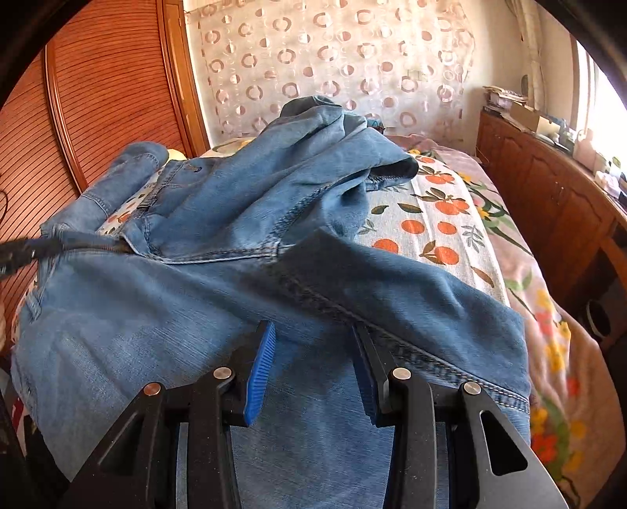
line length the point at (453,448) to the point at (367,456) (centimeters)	5.5
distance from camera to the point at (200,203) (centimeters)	20.1
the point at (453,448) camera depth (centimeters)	5.0
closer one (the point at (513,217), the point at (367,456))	point at (367,456)
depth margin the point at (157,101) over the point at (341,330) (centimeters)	68.1
